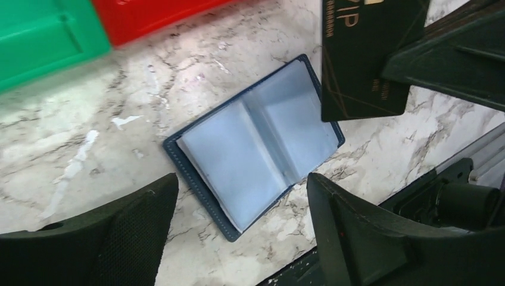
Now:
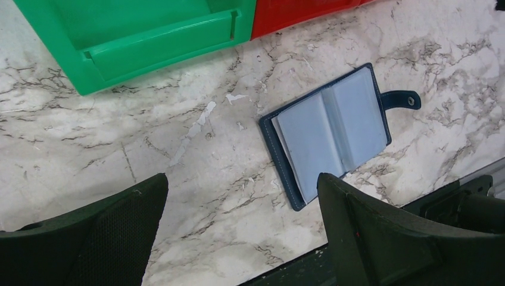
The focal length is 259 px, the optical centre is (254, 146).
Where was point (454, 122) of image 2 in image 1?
[420, 106]
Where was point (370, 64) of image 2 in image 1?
[305, 55]
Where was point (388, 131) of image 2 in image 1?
[339, 129]
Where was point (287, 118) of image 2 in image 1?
[198, 136]
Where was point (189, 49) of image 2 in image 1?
[12, 72]
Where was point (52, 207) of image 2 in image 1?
out of view
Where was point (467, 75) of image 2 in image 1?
hidden
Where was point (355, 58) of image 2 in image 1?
[285, 51]
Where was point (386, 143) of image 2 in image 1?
[338, 143]
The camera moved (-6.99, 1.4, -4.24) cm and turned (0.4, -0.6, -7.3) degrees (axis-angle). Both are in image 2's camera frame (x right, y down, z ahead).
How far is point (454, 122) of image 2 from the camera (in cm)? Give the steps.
In image 1: (420, 106)
Lens distortion: small
Without the rotation = (420, 106) rotated by (-0.4, 0.6, 7.3) degrees = (427, 129)
Disparity in x = 427 - 454 = -27 px
Pixels from centre = 427 - 254 = 173 px
Depth = (focal length * move right - pixels from centre * move ahead) / disparity = (259 * (-6.99) - 173 * (-4.24)) / (-27) = (-1810.41 - (-733.52)) / (-27) = -1076.89 / (-27) = 39.9 cm
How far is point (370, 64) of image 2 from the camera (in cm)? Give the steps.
In image 1: (305, 55)
Lens distortion: small
Without the rotation = (305, 55) rotated by (-0.4, 0.6, 7.3) degrees = (319, 64)
Disparity in x = 319 - 370 = -51 px
Pixels from centre = 319 - 254 = 65 px
Depth = (focal length * move right - pixels from centre * move ahead) / disparity = (259 * (-6.99) - 65 * (-4.24)) / (-51) = (-1810.41 - (-275.6)) / (-51) = -1534.81 / (-51) = 30.1 cm
